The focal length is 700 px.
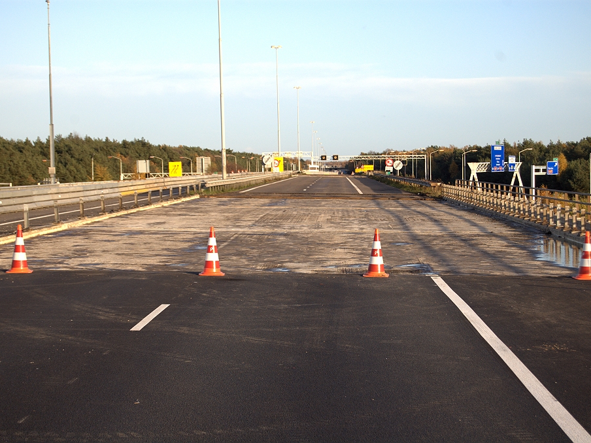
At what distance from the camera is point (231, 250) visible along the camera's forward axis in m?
16.0

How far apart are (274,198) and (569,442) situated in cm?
3528

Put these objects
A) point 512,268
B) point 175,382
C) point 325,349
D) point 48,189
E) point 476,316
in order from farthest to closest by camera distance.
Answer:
point 48,189
point 512,268
point 476,316
point 325,349
point 175,382

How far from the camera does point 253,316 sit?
877 cm

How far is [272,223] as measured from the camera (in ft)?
75.7

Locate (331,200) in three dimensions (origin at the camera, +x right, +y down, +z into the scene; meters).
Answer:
(1.95, -1.16, 38.14)

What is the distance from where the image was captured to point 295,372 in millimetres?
6297

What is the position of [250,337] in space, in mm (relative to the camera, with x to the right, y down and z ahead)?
(-499, 1276, 7661)

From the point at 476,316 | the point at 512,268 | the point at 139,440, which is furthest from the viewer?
the point at 512,268

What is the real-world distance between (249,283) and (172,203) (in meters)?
22.8

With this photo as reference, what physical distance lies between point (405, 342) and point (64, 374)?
11.4 ft

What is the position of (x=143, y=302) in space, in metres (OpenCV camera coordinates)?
(-2.11, 1.12, 9.67)

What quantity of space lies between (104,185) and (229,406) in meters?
31.8

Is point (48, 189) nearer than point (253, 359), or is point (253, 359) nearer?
point (253, 359)

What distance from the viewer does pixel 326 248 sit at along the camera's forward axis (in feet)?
53.7

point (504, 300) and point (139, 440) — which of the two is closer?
point (139, 440)

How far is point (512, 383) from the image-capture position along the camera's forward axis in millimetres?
5949

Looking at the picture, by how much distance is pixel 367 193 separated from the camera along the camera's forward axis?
5018 cm

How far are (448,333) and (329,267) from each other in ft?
18.2

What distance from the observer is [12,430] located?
489 cm

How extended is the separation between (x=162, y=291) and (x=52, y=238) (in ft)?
28.7

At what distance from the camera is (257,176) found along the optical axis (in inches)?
2718

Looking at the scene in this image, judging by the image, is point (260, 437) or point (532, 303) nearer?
point (260, 437)
